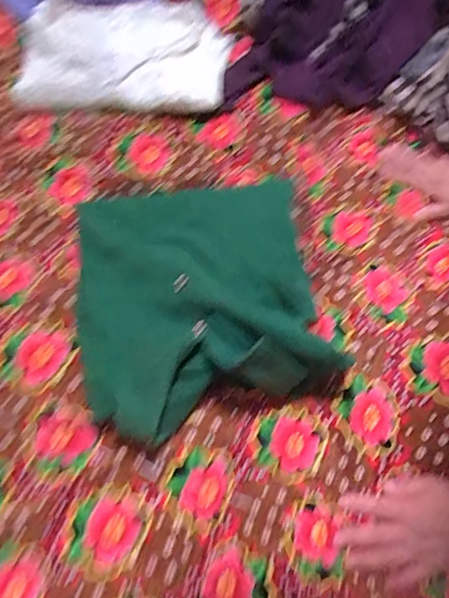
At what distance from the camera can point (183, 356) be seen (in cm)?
44.1

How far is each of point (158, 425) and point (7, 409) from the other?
16.8cm

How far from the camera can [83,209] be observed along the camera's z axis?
0.55 meters

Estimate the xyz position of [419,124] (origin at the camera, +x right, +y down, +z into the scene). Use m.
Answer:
(0.280, -0.251, 0.621)

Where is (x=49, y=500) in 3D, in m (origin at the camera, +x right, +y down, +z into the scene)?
(-0.176, 0.204, 0.437)

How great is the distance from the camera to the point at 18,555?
42.7 centimetres

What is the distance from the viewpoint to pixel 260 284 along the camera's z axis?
0.49m

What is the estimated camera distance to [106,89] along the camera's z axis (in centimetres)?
57.0

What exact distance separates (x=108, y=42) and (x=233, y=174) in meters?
0.23

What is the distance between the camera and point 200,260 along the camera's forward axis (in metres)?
0.49

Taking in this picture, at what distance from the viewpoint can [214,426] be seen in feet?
1.55

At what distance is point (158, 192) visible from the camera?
21.73 inches

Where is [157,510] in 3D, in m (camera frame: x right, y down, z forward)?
(-0.069, 0.219, 0.447)

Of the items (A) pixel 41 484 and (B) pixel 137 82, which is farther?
(B) pixel 137 82

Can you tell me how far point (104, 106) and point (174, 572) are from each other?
0.56m

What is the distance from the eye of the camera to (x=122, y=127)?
573 millimetres

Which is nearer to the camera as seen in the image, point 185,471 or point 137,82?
point 185,471

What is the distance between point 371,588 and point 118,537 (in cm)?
26.6

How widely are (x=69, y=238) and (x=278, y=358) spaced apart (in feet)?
0.98

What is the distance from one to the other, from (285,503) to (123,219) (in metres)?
0.38

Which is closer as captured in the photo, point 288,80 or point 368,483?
point 368,483
